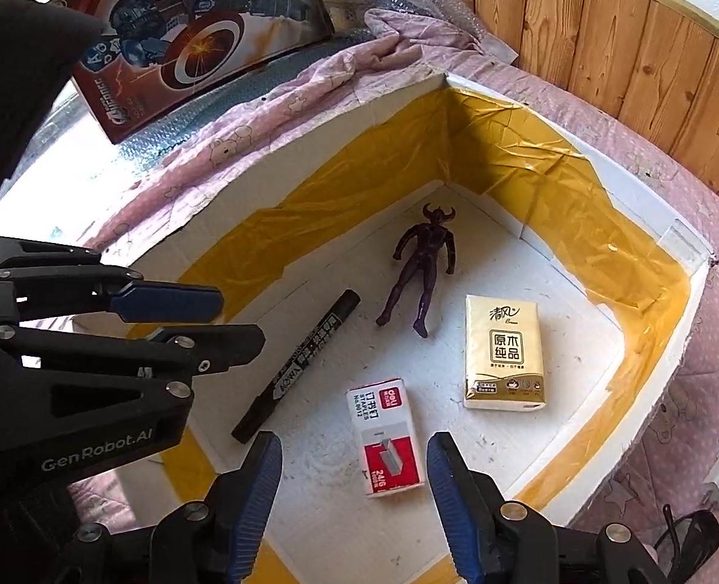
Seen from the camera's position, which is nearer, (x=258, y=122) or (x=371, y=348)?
(x=371, y=348)

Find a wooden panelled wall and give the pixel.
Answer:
[654, 58]

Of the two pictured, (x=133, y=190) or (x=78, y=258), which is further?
(x=133, y=190)

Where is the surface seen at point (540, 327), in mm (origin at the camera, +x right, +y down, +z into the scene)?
(135, 23, 254)

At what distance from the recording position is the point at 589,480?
0.331 feet

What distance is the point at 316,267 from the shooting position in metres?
0.29

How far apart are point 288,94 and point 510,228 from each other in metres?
0.31

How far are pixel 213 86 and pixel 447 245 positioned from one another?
50.8 centimetres

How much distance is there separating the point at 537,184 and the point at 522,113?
0.183 feet

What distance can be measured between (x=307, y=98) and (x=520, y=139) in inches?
11.84

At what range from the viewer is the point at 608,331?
9.60 inches

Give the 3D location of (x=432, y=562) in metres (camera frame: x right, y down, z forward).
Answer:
(0.046, 0.163, 0.179)

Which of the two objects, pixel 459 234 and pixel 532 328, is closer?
pixel 532 328

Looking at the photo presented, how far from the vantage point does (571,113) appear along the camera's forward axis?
1.300 ft

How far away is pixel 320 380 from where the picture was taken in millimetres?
252

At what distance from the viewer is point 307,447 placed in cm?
22.8

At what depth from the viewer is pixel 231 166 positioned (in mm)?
396

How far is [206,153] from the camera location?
0.39 meters
